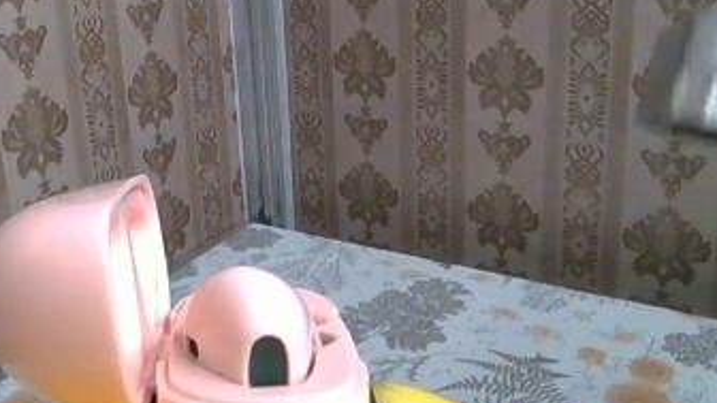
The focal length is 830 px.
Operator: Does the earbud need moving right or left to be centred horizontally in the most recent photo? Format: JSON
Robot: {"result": "right"}
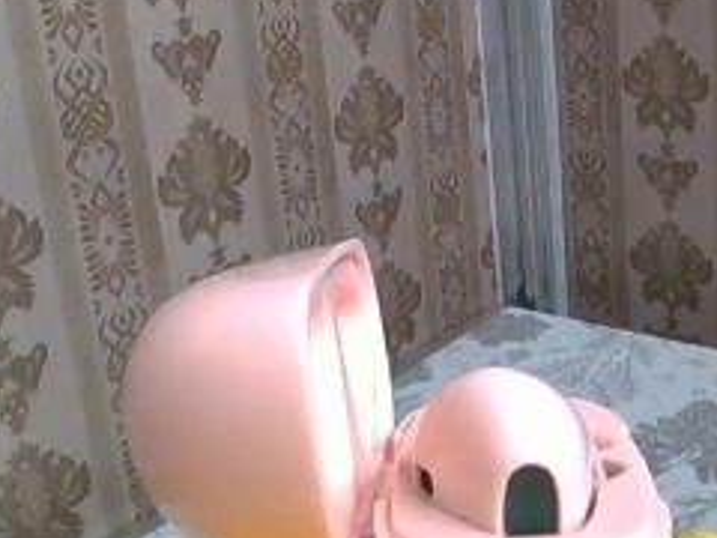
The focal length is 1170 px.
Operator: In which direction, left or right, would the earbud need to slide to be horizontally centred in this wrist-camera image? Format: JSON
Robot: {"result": "left"}
